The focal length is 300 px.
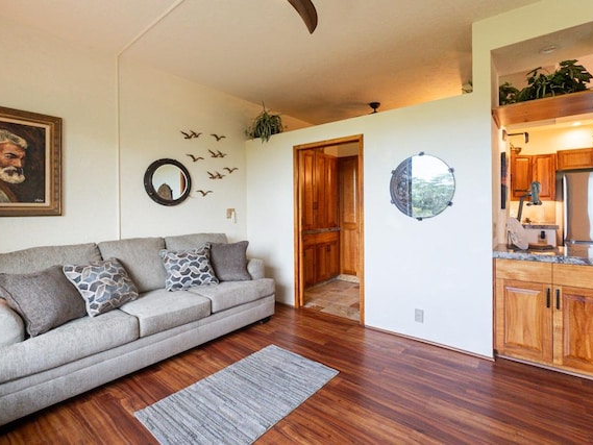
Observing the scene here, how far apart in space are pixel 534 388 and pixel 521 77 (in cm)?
305

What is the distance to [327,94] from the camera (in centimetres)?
396

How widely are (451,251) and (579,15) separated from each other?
6.25ft

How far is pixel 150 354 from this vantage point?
2337 mm

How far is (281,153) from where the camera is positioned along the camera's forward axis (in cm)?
384

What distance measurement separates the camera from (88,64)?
284 cm

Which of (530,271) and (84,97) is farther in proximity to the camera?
(84,97)

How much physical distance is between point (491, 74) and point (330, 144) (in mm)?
1595

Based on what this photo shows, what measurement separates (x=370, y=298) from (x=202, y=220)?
2224 millimetres

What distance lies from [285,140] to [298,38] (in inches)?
51.2

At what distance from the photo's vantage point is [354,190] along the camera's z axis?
5186 millimetres

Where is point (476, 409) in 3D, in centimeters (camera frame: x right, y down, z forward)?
(112, 116, 182)

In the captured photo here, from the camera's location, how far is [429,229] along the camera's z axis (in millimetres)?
2699

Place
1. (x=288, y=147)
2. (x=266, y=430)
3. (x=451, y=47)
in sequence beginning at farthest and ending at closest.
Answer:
1. (x=288, y=147)
2. (x=451, y=47)
3. (x=266, y=430)

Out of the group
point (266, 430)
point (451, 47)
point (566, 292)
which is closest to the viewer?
point (266, 430)

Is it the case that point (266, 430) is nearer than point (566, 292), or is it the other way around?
point (266, 430)

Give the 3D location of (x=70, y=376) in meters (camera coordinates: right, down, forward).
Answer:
(-1.43, 0.98, 1.94)

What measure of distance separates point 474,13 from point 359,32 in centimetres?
89

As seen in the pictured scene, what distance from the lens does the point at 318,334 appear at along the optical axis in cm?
300

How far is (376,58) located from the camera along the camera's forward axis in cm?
301

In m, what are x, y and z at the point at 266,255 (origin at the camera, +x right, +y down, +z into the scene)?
(-0.41, 0.46, 4.10)

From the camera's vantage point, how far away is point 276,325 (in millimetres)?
3243
